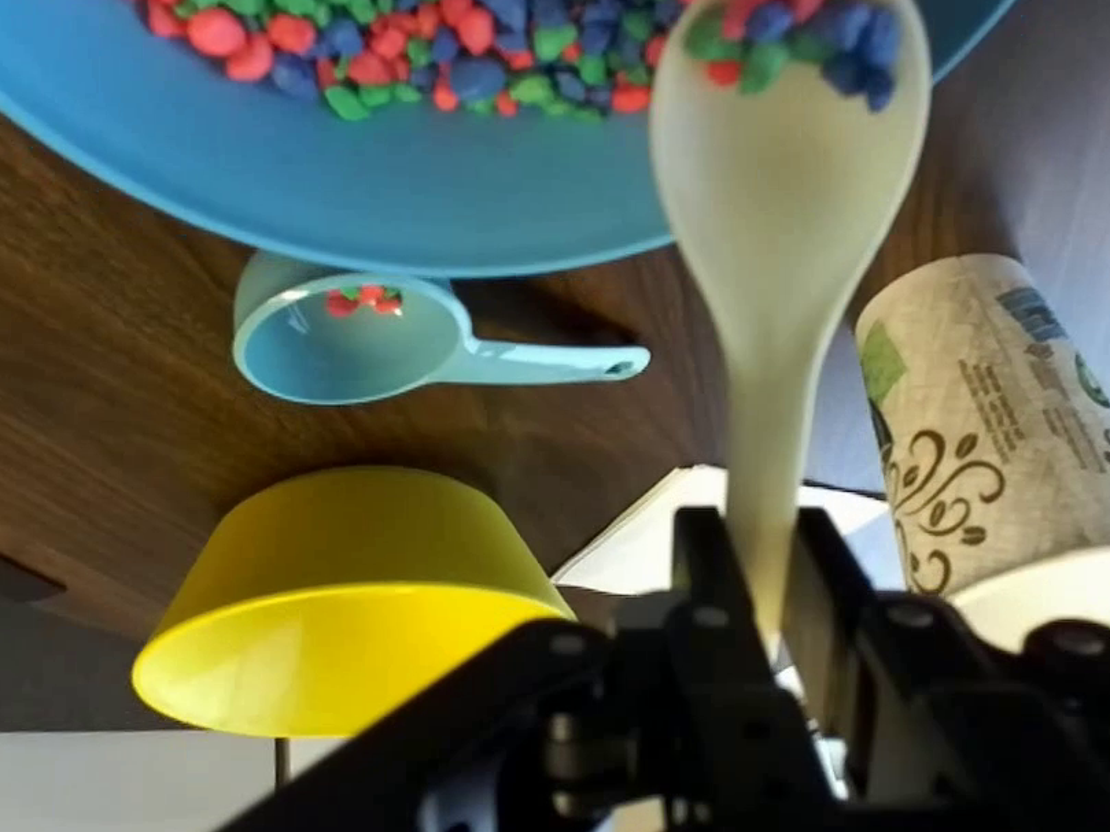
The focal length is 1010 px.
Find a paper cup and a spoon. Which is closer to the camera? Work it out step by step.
Paper cup: at (1044, 535), depth ≈ 27.0 cm
Spoon: at (782, 165), depth ≈ 14.9 cm
Comparison: 14.9 < 27.0
Answer: spoon
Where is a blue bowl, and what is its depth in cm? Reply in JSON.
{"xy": [423, 192], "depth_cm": 20.1}
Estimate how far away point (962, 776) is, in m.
0.094
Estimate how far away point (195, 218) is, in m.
0.180
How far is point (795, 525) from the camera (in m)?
0.160
